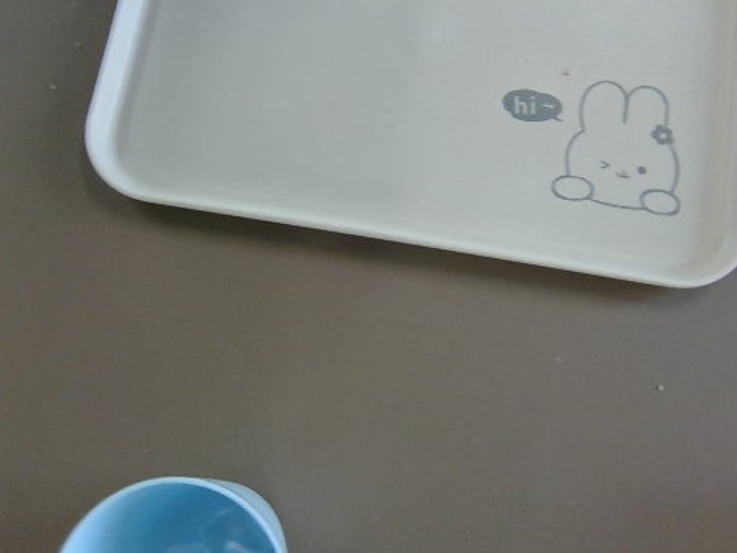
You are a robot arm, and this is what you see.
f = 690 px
The 3D distance between point 577,169 and point 83,29 comes to 24.9 centimetres.
Taking depth into account, point 421,254 and point 227,444 are 12.1 centimetres apart.
In camera coordinates, point 485,77 has a depth of 33.7 centimetres.
Taking depth into account, point 664,543 and point 382,256 are 17.4 centimetres apart.
From the viewpoint of this photo, point 421,254 is 32.1 centimetres away.
